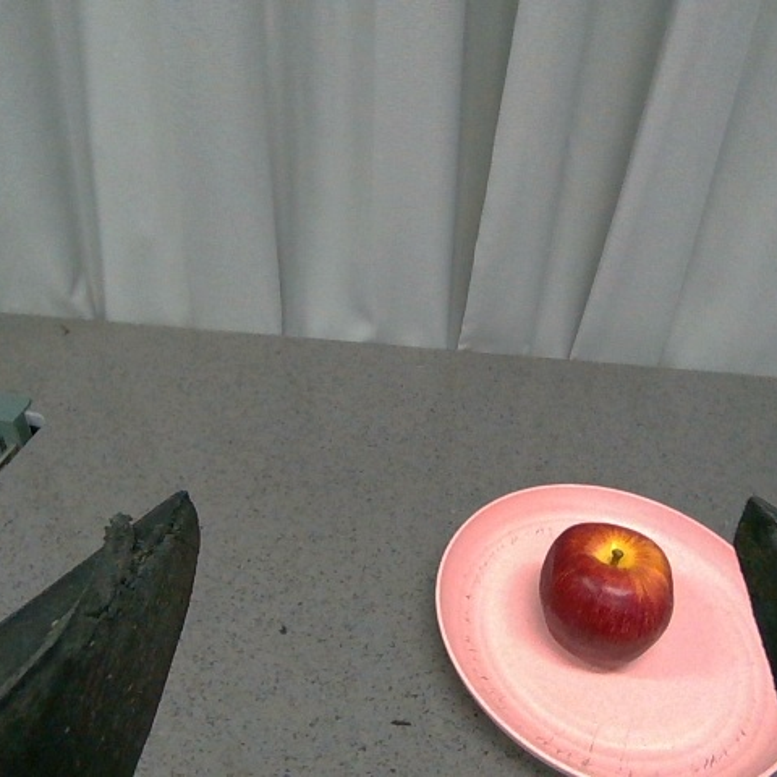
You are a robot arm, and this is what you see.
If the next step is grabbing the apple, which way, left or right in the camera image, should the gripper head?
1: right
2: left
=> 1: right
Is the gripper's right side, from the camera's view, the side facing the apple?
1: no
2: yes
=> 2: yes
